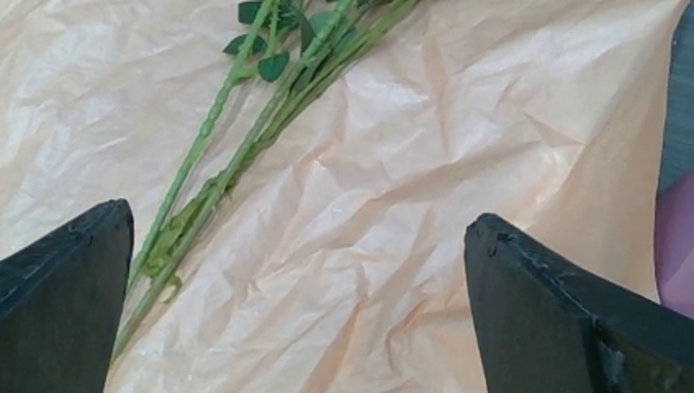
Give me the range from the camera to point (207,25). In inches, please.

16.0

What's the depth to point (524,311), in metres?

0.113

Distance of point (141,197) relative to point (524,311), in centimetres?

29.1

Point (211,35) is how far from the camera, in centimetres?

40.3

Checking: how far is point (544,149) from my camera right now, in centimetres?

32.1

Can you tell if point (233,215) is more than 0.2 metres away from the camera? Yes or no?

yes

